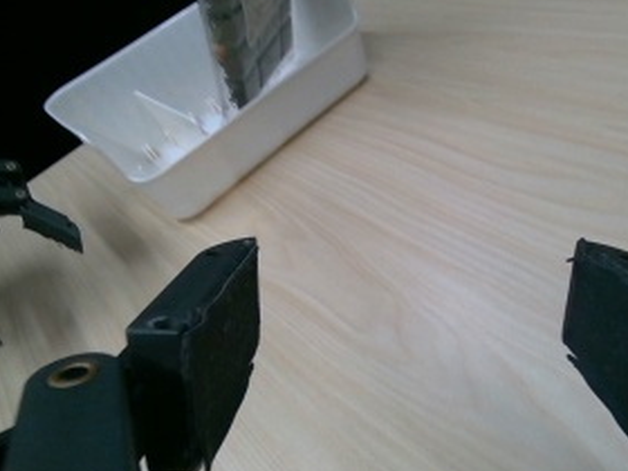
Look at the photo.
Camera-wise, point [575, 75] or point [494, 317], which is closer? Answer: Point [494, 317]
Point [153, 104] and point [525, 353]: distance? Answer: 370mm
How far back from the lens is point [561, 54]? Answer: 341mm
depth from camera for point [525, 353] Answer: 208mm
